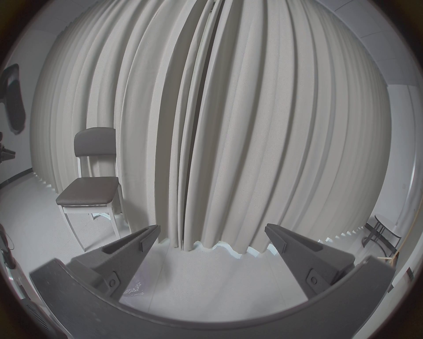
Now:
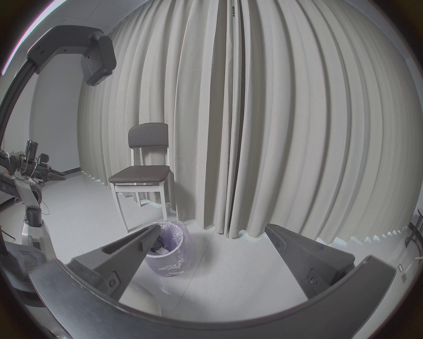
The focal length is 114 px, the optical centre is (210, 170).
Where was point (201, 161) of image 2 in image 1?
[149, 179]
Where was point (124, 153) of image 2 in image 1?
[71, 161]
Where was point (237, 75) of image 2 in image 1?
[193, 87]
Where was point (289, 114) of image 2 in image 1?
[245, 135]
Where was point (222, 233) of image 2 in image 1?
[177, 246]
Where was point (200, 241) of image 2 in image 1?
[156, 256]
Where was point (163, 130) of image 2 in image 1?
[111, 136]
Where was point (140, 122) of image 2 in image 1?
[87, 126]
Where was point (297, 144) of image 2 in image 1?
[250, 165]
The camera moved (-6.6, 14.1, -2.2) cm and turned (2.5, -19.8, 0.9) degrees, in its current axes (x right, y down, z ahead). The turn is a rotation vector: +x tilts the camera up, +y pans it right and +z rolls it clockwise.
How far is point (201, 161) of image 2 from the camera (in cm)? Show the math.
Match in image 1: (149, 179)
Lens distortion: too large to triangulate
Depth by eye ~ 72.9 cm
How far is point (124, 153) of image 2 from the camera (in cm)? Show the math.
Match in image 1: (71, 161)
Lens distortion: too large to triangulate
Depth by eye ~ 102.2 cm
